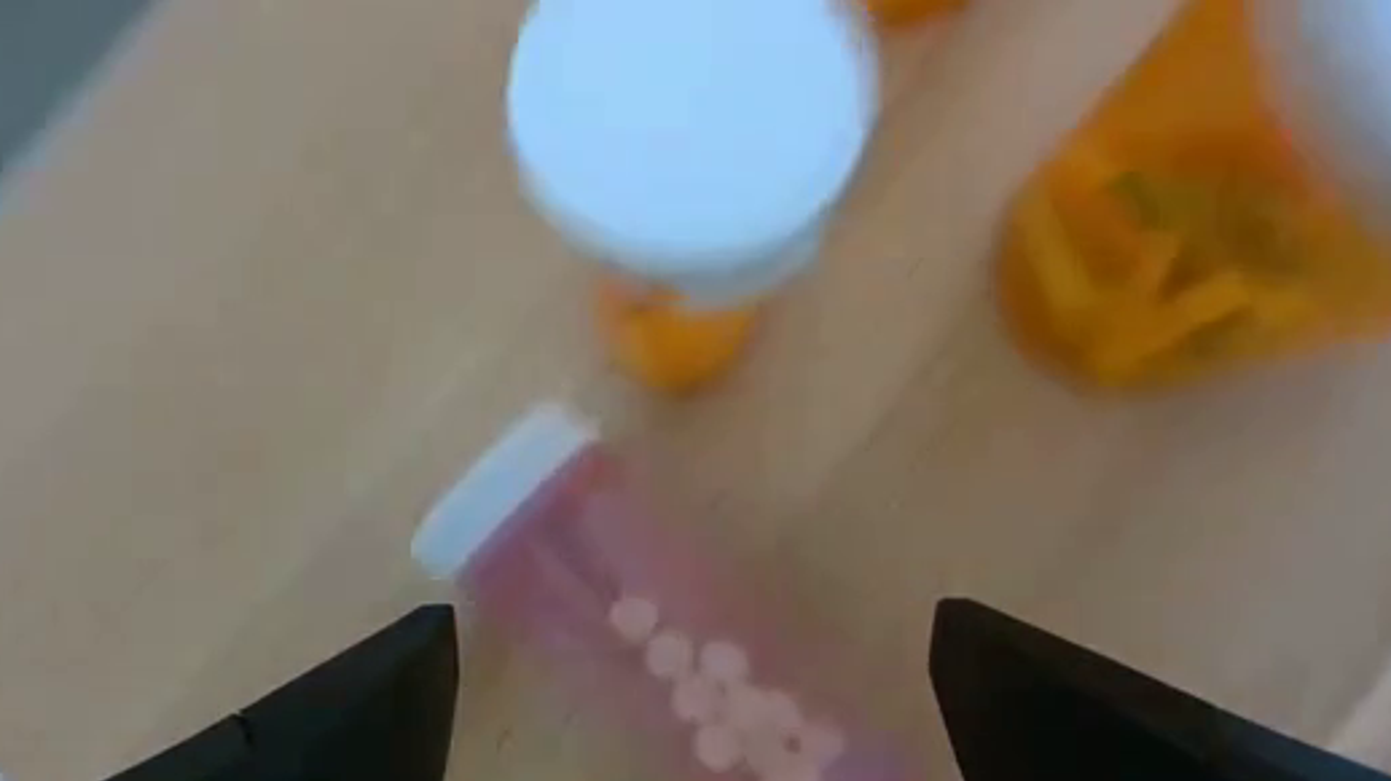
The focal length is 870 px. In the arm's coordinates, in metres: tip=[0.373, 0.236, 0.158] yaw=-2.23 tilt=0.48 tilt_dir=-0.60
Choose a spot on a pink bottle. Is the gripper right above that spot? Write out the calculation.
Pink bottle: at (661, 642)
Spot straight below the gripper: (689, 640)
Offset right in the picture: about -0.004 m
Offset up in the picture: about 0.000 m
Picture right, in the arm's axes = (cos(yaw), sin(yaw)) = (cos(-2.23), sin(-2.23)) = (-0.612, -0.790)
Picture up, in the arm's axes = (-sin(yaw), cos(yaw)) = (0.790, -0.612)
Move = offset right * picture right + offset up * picture up = -0.004 * (-0.612, -0.790) + 0.000 * (0.790, -0.612) = (0.002, 0.003) m
Target = tip + move = (0.373, 0.236) + (0.002, 0.003) = (0.375, 0.239) m
Length of the move = sqrt(0.002^2 + 0.003^2) = 0.004 m
Lined up (within 0.02 m)? 0.004 < 0.02, so yes
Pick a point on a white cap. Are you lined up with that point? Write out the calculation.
White cap: at (554, 433)
Spot straight below the gripper: (689, 640)
Offset right in the picture: about -0.018 m
Offset up in the picture: about 0.028 m
Picture right, in the arm's axes = (cos(yaw), sin(yaw)) = (cos(-2.23), sin(-2.23)) = (-0.612, -0.790)
Picture up, in the arm's axes = (-sin(yaw), cos(yaw)) = (0.790, -0.612)
Move = offset right * picture right + offset up * picture up = -0.018 * (-0.612, -0.790) + 0.028 * (0.790, -0.612) = (0.033, -0.003) m
Target = tip + move = (0.373, 0.236) + (0.033, -0.003) = (0.406, 0.233) m
Length of the move = sqrt(0.033^2 + (-0.003)^2) = 0.033 m
Lined up (within 0.02 m)? 0.033 >= 0.02, so no
